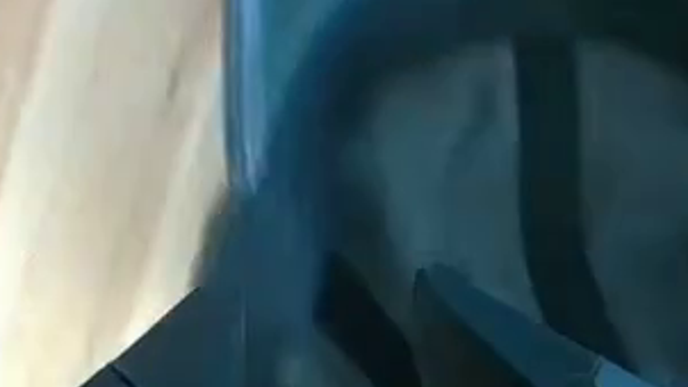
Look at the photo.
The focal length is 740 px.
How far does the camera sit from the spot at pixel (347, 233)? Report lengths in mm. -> around 191 mm
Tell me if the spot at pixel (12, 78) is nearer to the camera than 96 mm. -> no
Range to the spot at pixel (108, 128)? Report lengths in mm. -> around 189 mm
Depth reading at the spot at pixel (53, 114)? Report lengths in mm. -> around 187 mm
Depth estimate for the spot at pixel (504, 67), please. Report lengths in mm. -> around 198 mm
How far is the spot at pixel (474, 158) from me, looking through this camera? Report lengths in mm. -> around 198 mm
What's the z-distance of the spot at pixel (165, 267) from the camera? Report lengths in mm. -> around 193 mm
